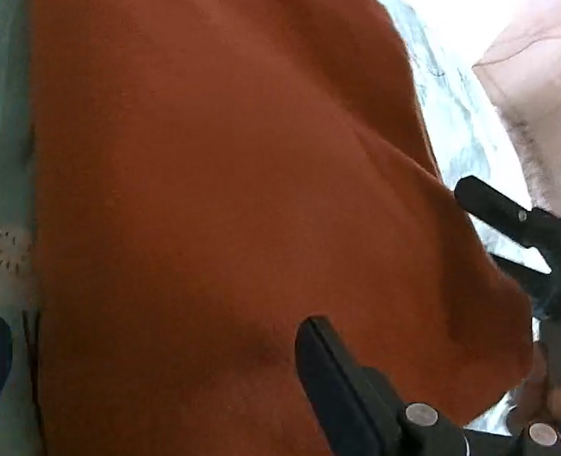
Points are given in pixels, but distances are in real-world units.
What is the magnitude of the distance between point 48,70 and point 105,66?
0.057ft

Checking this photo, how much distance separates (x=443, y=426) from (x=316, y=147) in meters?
0.12

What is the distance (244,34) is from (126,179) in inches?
3.44

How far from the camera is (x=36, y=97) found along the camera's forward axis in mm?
116

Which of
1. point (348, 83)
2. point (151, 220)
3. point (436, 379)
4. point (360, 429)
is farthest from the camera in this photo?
point (348, 83)

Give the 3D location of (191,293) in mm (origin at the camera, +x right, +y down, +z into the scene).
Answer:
(-22, 17, 116)

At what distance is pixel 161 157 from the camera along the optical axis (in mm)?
124

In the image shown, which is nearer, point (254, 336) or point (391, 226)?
point (254, 336)

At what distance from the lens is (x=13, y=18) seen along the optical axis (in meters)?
0.13

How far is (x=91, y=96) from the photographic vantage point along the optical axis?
11.7cm

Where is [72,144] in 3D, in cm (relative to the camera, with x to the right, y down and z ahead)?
(-5.5, -2.2, 11.3)

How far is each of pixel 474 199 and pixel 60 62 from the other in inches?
7.34

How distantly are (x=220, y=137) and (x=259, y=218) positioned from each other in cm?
2.8

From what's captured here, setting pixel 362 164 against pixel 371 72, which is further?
pixel 371 72

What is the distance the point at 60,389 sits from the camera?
100mm

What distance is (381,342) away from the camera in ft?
0.53

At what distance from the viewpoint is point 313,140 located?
6.69 inches

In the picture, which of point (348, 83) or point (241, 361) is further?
point (348, 83)

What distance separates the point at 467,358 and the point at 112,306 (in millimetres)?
153

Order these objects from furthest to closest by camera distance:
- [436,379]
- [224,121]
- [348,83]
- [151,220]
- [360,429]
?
[348,83], [436,379], [224,121], [151,220], [360,429]

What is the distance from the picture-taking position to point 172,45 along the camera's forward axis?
5.46 inches

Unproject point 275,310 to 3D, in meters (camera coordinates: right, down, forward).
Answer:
(-0.001, 0.024, 0.132)

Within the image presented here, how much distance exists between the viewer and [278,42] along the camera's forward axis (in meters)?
0.19
